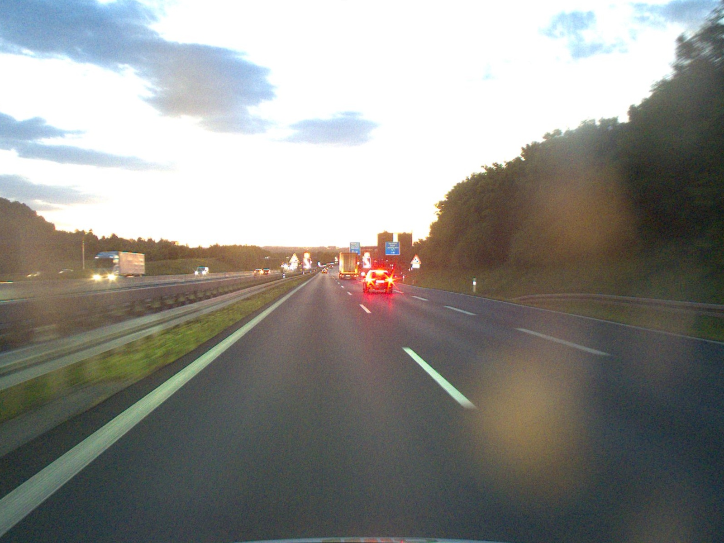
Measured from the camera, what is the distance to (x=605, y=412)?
799cm

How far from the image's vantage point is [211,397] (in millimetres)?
8768

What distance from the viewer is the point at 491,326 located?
20.5m

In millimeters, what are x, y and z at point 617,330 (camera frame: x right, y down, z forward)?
(6659, 1463, 19246)

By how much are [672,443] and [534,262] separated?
1910 inches

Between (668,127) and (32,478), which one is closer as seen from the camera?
(32,478)

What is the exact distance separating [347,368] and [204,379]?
95.6 inches

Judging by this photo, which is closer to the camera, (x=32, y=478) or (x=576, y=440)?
(x=32, y=478)

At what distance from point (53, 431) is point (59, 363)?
3.07 ft

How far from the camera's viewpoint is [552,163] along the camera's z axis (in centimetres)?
6029

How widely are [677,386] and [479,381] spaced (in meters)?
2.64

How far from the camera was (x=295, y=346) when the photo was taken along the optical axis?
47.2 ft

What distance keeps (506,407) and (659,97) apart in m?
30.6

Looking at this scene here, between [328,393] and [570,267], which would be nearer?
[328,393]

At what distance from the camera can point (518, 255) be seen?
180ft

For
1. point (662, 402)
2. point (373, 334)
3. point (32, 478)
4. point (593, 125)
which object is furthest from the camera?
point (593, 125)

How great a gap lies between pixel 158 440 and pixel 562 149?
5709 centimetres

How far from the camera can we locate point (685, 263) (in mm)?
30640

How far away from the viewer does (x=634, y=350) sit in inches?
573

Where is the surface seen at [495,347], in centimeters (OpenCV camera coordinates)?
(265, 143, 1461)

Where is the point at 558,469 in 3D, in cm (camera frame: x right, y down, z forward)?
(153, 148, 578)

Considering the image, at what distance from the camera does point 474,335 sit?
56.5 ft

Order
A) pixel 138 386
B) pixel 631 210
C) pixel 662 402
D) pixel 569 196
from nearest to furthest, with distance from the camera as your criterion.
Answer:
1. pixel 662 402
2. pixel 138 386
3. pixel 631 210
4. pixel 569 196
